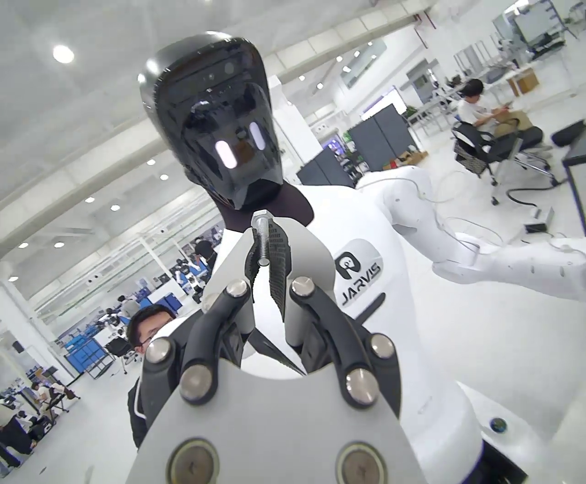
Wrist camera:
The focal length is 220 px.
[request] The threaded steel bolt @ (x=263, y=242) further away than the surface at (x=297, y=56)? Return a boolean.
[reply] False
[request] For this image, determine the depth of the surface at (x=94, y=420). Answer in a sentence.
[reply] The camera is 3.29 m from the surface at (x=94, y=420).
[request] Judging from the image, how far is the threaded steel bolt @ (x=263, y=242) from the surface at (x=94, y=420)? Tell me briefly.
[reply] 5.27 m or so.
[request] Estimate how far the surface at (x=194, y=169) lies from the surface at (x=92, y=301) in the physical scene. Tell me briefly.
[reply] Approximately 6.63 m.
